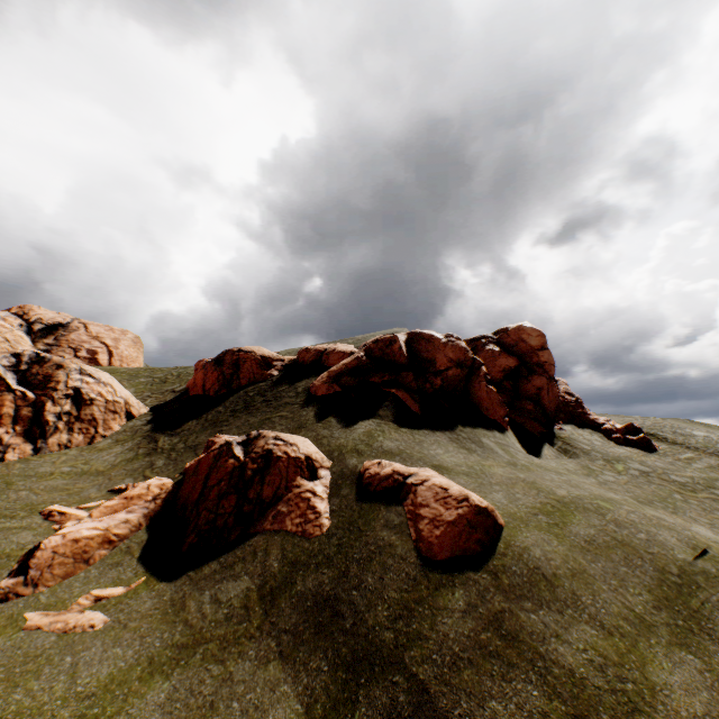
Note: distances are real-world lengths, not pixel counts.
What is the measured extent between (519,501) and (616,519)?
336 centimetres

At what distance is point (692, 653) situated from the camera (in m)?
8.19

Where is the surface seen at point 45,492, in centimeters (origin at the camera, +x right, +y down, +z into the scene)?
(-1331, 564, 1524)

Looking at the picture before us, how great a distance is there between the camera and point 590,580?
9.46m

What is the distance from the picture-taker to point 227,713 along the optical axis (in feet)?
23.9

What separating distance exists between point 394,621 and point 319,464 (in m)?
6.47

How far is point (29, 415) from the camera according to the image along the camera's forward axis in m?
18.9

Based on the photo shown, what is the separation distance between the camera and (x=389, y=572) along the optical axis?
9594 millimetres

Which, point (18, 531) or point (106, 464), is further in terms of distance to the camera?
point (106, 464)

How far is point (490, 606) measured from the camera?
8484mm

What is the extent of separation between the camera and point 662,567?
1045cm

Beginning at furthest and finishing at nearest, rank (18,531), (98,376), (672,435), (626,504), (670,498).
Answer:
1. (672,435)
2. (98,376)
3. (670,498)
4. (626,504)
5. (18,531)

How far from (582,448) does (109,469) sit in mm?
27152

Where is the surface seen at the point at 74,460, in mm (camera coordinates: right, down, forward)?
(-14730, 5200, 18594)

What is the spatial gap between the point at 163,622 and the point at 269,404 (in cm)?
1237

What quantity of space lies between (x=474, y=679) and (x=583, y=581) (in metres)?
4.17

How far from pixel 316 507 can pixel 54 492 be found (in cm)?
1203

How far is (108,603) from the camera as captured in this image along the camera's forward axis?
9.88 m

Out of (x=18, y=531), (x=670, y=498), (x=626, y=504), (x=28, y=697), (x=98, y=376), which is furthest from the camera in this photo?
(x=98, y=376)

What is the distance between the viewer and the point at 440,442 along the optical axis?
53.5 feet

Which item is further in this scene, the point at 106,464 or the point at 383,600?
the point at 106,464

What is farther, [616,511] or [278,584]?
[616,511]

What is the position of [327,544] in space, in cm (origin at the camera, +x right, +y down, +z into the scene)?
(-97, 558, 1085)
